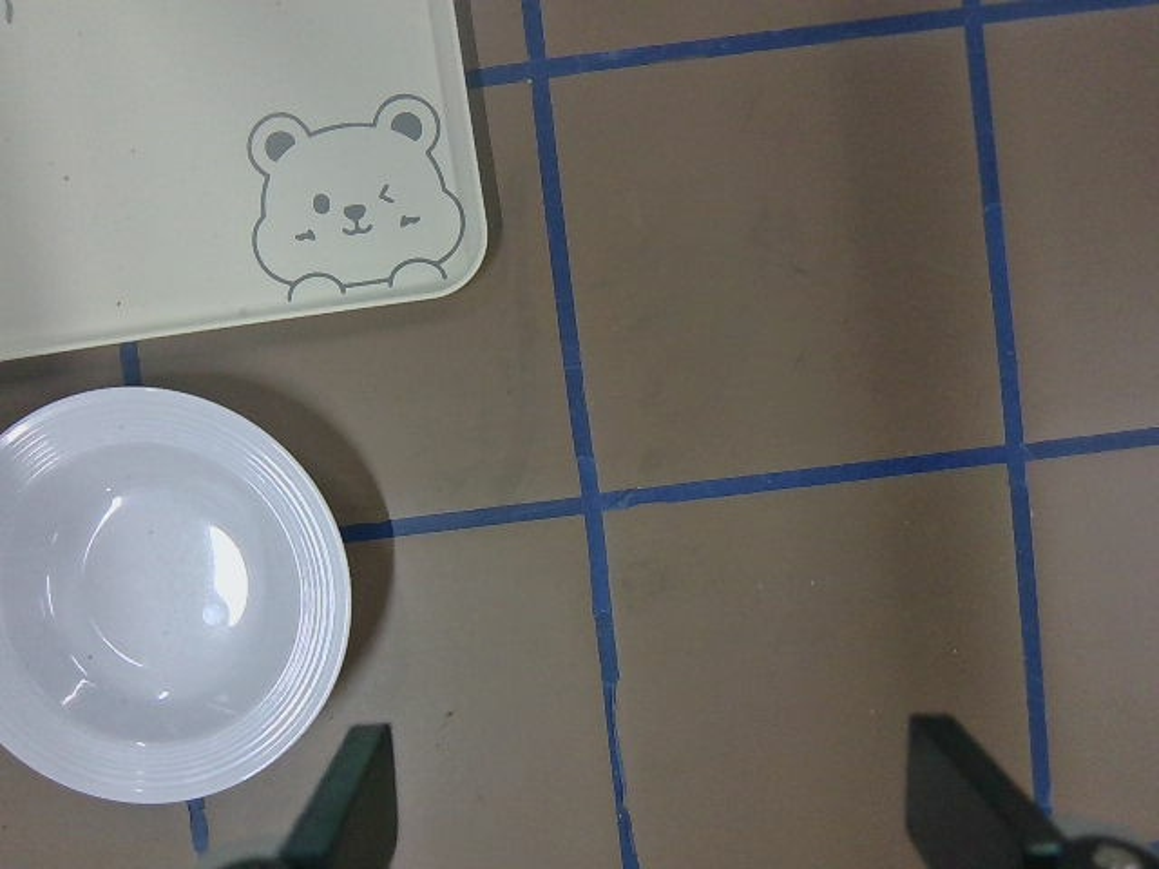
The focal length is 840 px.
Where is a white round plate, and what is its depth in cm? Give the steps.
Pixel: (174, 580)
Endpoints: (174, 393), (174, 801)
Apparent size = 801 − 393 = 408 px
True size ≈ 22.3 cm
Depth = focal length × true size ÷ apparent size = 840 × 22.3 ÷ 408 = 45.9 cm
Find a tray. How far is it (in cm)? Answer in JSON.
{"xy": [223, 162], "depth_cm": 45.8}
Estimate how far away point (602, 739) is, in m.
0.484
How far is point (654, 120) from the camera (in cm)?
45.8
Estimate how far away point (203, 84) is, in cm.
45.5
